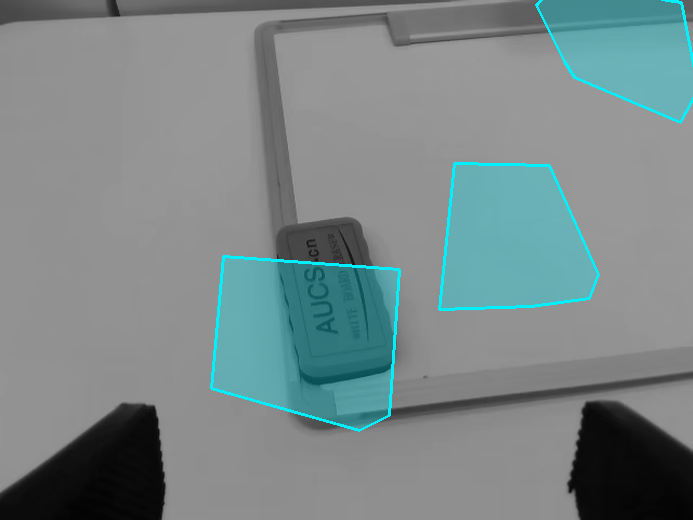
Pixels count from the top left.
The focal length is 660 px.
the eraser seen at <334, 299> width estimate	2 inches.
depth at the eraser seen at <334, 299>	16 inches.
